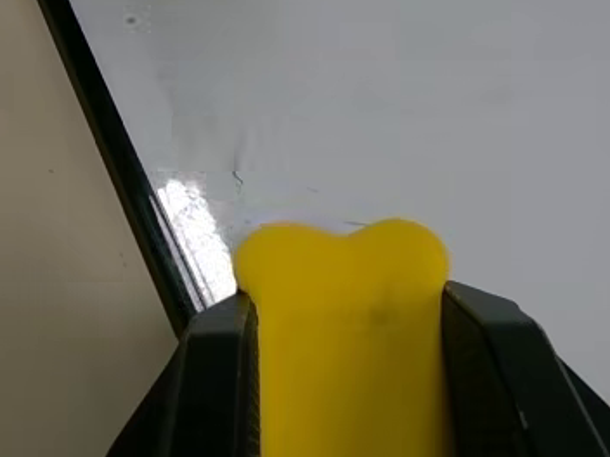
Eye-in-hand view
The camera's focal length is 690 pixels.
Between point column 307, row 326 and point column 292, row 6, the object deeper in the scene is point column 292, row 6.
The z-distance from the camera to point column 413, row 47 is 14.5cm.
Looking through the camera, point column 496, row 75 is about 14.7cm away.
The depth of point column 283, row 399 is 8.9cm.
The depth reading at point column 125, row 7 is 13.2cm.
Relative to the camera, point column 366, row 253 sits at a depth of 10.0cm.
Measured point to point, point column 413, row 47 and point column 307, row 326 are 7.6cm apart.
